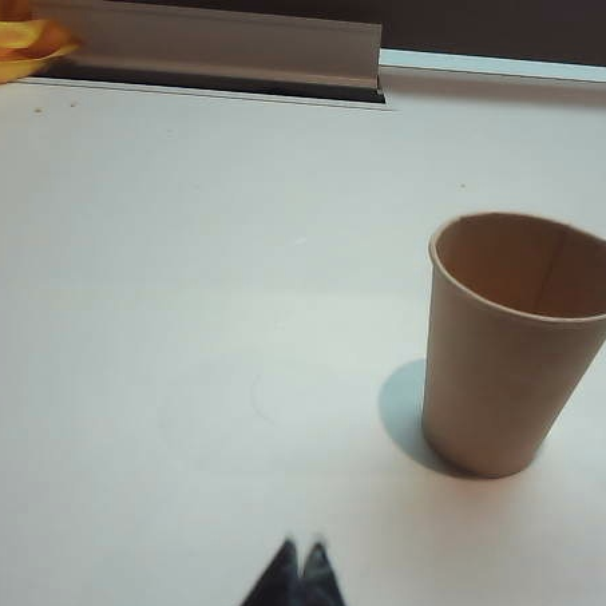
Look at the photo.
The real-world width of the tan cup is close to 6.2 cm.
Taking its longest dimension, the tan cup measures about 10.6 cm.
